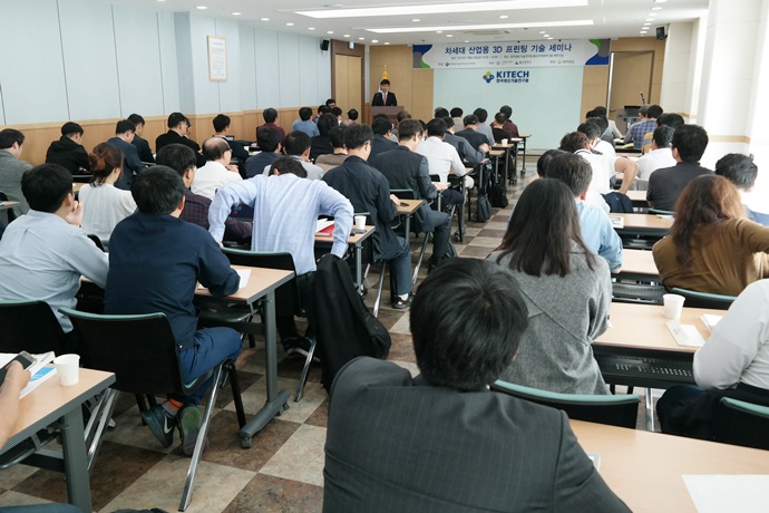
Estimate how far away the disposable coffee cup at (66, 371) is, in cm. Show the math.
Endpoints: (66, 354), (66, 386)
True size ≈ 10.2 cm
Size in pixels = 386 - 354 = 32 px
Focal length ≈ 580 px
Distance from the camera = focal length * true size / size in pixels = 580 * 10.2 / 32 = 184.9 cm
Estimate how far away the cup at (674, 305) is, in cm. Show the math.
Endpoints: (673, 293), (673, 320)
True size ≈ 9.9 cm
Size in pixels = 320 - 293 = 27 px
Distance from the camera = focal length * true size / size in pixels = 580 * 9.9 / 27 = 212.7 cm
